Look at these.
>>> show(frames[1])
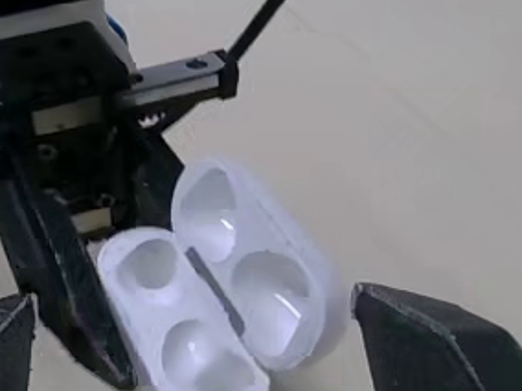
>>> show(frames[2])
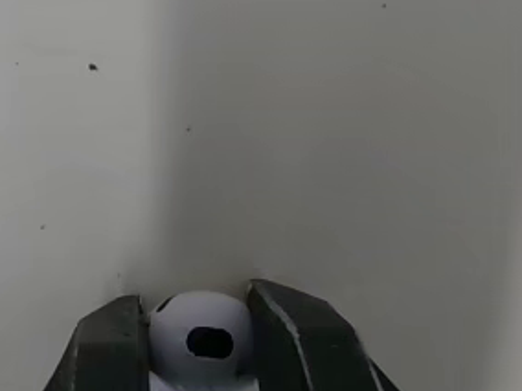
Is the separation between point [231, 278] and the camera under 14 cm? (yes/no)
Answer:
Yes
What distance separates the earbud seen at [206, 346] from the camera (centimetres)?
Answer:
Depth: 9.0 cm.
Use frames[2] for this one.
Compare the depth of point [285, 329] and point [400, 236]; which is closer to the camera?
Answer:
The closer one is point [285, 329].
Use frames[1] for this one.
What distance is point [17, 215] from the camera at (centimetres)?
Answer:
16.5 cm from the camera.
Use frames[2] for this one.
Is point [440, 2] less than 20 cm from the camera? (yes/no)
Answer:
Yes
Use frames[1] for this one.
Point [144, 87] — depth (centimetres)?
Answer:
Roughly 19.8 cm.
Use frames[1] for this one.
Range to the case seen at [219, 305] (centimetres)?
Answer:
13.2 cm.
